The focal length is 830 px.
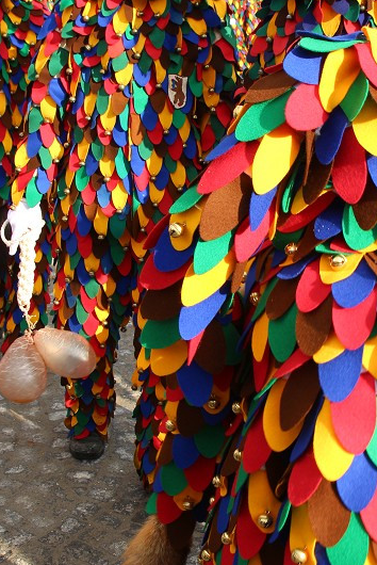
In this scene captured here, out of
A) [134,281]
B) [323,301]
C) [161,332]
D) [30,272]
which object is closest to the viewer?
[323,301]

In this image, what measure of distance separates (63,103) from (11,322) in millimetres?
1382

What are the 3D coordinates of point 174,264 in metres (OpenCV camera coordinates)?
(-0.03, -0.03, 1.52)

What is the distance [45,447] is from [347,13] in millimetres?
2226

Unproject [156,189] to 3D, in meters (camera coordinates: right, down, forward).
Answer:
(-0.12, -0.34, 3.05)

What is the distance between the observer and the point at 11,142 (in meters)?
4.24

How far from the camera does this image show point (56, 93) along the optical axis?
2.95m

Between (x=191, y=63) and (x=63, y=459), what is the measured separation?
1761 millimetres

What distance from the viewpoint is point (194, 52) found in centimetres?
299

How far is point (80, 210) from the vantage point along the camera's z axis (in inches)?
120

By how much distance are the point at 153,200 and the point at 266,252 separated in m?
1.60

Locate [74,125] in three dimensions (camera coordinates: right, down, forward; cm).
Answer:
(-41, -56, 301)

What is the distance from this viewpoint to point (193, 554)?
118 inches

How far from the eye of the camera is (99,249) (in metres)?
3.13

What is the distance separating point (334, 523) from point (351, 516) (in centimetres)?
3

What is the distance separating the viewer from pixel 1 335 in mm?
4844

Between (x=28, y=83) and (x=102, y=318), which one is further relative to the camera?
(x=28, y=83)

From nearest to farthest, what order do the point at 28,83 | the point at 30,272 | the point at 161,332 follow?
the point at 161,332 < the point at 30,272 < the point at 28,83

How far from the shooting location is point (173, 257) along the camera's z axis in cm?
152

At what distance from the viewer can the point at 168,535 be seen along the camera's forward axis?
5.39ft

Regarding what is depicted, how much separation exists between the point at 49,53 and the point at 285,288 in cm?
192

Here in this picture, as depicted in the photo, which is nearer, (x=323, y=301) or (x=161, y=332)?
(x=323, y=301)

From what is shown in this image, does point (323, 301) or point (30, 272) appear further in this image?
point (30, 272)
